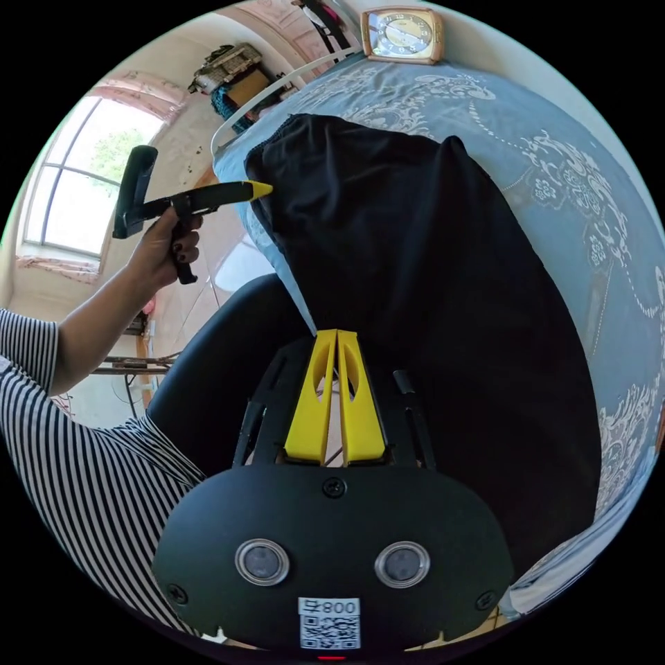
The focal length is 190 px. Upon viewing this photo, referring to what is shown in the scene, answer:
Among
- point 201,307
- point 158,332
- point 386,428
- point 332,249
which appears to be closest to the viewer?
point 386,428

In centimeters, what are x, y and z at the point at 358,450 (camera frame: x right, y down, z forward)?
(0.9, 3.8, 6.0)

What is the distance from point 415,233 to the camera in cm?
20.8

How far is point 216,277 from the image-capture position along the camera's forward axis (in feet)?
4.906

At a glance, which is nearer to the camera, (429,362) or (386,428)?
(386,428)

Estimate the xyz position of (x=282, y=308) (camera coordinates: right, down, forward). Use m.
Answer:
(-0.083, -0.050, 0.322)

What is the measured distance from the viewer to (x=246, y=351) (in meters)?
0.300

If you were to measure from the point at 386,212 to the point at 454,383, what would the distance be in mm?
234

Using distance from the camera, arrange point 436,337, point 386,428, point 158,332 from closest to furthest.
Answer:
point 386,428 < point 436,337 < point 158,332

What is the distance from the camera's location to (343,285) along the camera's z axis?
0.252m

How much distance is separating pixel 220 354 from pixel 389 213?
331 millimetres

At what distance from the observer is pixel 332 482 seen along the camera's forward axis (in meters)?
0.047

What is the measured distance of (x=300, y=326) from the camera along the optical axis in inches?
13.09

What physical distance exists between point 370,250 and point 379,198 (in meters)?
0.090

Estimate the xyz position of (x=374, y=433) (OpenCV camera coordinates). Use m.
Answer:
(0.016, 0.035, 0.066)

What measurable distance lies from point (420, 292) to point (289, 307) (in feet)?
0.689

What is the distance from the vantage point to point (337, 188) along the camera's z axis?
0.883 feet

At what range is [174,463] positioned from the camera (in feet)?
0.757

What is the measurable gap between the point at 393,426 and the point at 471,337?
0.557 ft

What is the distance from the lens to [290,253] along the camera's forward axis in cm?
28.7

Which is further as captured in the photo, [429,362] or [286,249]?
[286,249]

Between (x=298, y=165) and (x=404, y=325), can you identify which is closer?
(x=404, y=325)

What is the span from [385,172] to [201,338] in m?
0.410
